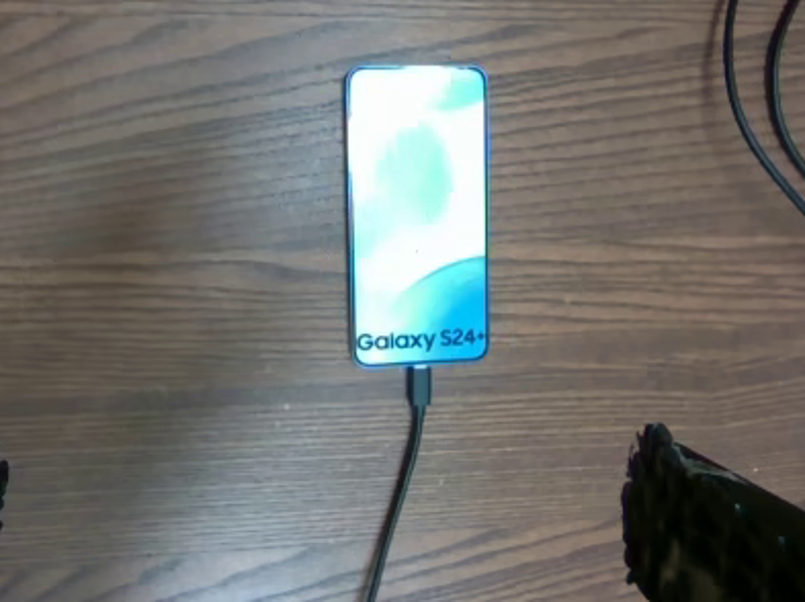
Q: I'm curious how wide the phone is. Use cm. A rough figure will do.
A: 7
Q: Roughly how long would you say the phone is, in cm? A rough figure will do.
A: 16
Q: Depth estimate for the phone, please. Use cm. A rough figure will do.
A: 35
